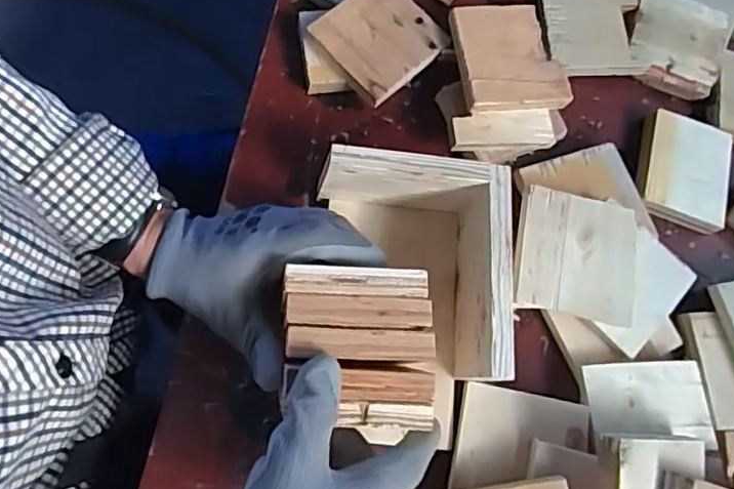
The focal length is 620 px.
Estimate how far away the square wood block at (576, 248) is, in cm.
47.2
